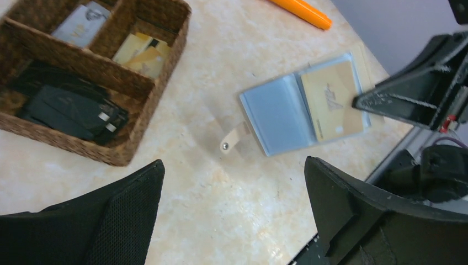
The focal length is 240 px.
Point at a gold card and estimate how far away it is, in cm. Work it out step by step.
Location: (330, 89)
Endpoints: (325, 67), (342, 135)
Size in pixels = √((342 − 325)² + (135 − 67)²) = 70 px
Actual size ≈ 8.2 cm
Depth = focal length × actual size / size in pixels = 240 × 8.2 / 70 = 28.1 cm
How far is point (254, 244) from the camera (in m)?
0.367
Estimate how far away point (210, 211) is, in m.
0.361
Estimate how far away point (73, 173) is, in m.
0.316
